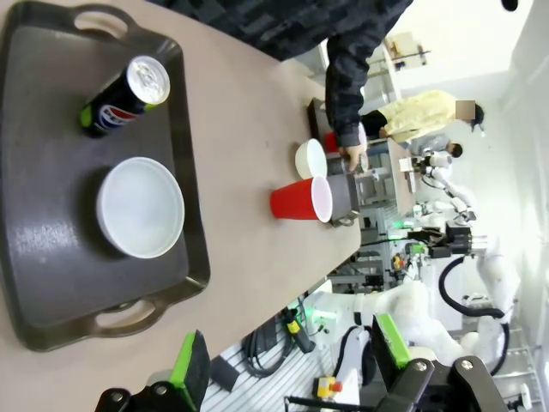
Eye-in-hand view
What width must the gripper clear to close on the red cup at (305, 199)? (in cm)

7.8 cm wide.

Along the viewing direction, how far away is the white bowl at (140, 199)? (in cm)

37.3 cm.

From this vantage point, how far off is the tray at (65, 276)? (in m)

The tray at (65, 276) sits about 0.292 m away.

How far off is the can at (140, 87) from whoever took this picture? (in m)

The camera is 0.269 m from the can at (140, 87).

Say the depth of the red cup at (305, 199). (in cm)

Looks like 62.0 cm.

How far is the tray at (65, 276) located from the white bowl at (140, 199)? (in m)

Straight line: 0.136 m.

